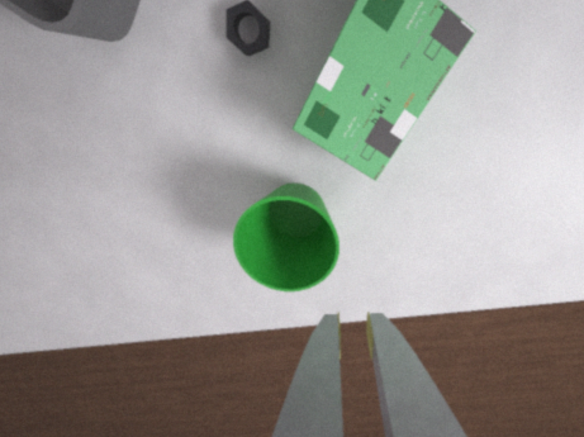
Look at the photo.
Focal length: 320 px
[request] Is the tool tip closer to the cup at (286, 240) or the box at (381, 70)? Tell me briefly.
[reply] That would be the box.
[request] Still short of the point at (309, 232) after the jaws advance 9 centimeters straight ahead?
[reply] yes
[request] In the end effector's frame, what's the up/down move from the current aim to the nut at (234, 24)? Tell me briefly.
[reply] 14.9 centimeters up.
